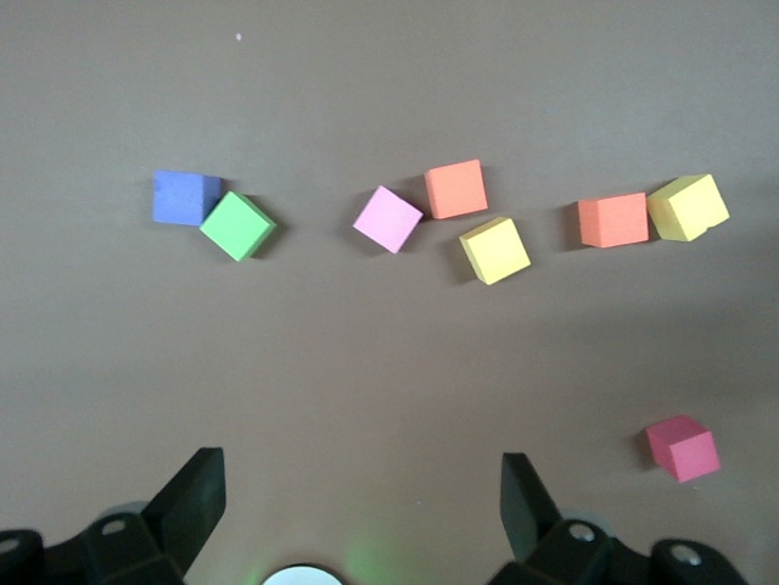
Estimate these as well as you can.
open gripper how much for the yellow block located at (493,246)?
Around 6.4 centimeters
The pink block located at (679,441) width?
Around 8.6 centimeters
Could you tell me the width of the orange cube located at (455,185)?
Around 6.6 centimeters
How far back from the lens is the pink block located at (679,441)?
Around 63.8 centimeters
